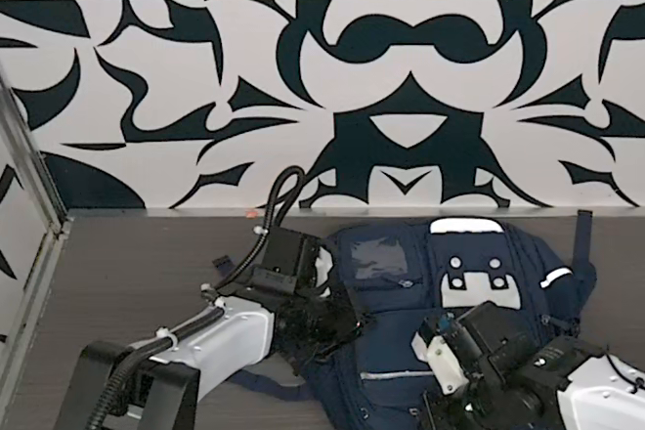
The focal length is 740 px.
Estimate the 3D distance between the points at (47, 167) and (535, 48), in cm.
79.2
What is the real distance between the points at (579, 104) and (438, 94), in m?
0.222
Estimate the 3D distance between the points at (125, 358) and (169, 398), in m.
0.062
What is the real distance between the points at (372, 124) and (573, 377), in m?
0.655
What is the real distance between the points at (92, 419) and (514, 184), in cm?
92.4
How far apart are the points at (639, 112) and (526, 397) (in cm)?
69.2
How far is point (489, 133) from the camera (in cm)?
117.4
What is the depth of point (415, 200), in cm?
126.8
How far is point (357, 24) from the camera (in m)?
1.025
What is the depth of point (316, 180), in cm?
124.7
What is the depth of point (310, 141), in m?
1.171
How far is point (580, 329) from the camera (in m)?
1.026
